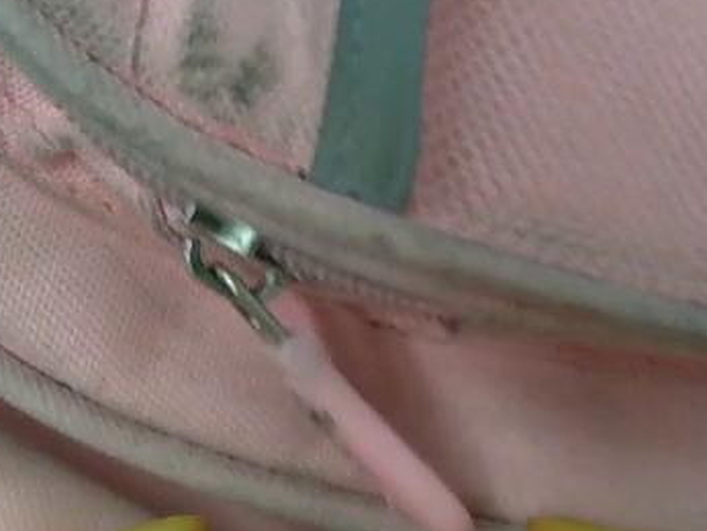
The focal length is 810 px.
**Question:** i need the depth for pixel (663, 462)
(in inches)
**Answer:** 4.0 in

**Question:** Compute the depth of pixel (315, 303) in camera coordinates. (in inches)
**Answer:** 3.8 in

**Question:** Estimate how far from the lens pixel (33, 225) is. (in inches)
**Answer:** 3.6 in

